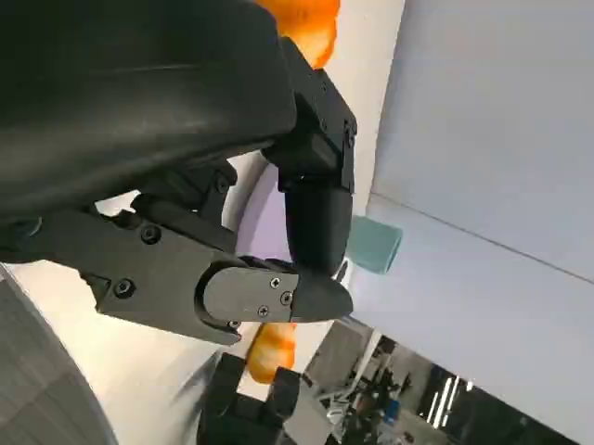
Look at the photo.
(1) how far away is the spot at pixel (x=536, y=140) from the camera in this shot
Round it.
Solution: Around 50 cm
(2) From the camera, how far is the spot at pixel (x=265, y=427)? Round it.
Solution: Around 35 cm
(3) Compute the depth of the spot at pixel (x=435, y=305) in camera coordinates. Round it.
Solution: Around 74 cm
(4) From this vantage point, how far off is the spot at pixel (x=184, y=397)? Round it.
Solution: Around 36 cm
